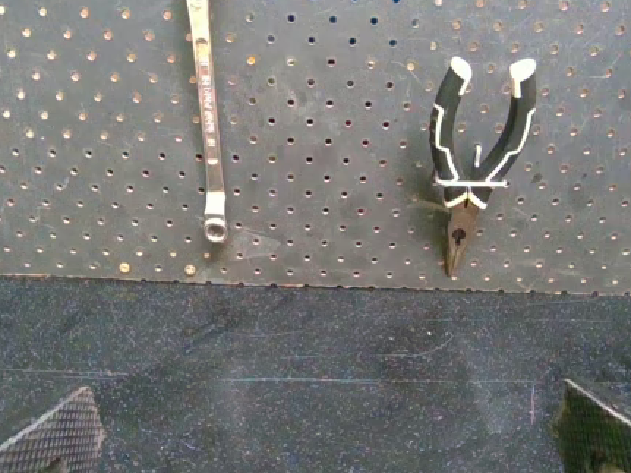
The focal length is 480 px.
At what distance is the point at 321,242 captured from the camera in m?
0.364

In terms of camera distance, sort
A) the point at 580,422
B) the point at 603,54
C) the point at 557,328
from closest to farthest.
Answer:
the point at 580,422 → the point at 603,54 → the point at 557,328

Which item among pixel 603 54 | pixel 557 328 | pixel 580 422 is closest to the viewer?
pixel 580 422

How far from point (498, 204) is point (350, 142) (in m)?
0.118

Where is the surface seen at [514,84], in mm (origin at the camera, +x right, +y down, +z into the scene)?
(113, -86, 267)

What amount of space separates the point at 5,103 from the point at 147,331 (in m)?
0.183

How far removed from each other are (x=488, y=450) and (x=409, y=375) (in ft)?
0.207

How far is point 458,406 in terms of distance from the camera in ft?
0.925

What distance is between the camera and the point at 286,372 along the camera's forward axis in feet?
0.991

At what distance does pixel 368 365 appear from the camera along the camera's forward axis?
0.309 meters

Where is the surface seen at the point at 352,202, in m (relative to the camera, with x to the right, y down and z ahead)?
(0.027, -0.025, 0.350)

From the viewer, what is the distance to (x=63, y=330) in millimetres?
329

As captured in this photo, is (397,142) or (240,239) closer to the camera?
(397,142)

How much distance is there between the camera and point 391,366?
308 mm

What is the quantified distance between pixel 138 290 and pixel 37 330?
73 millimetres

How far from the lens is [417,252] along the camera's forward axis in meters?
0.366

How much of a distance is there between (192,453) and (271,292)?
14.6 centimetres

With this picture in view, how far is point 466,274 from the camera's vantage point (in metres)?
0.374

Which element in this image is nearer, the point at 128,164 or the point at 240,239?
the point at 128,164

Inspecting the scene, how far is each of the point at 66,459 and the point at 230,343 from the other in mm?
236

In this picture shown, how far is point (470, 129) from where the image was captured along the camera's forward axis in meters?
0.324

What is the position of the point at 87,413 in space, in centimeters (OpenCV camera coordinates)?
(-4.7, 3.6, 9.6)

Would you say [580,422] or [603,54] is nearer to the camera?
[580,422]
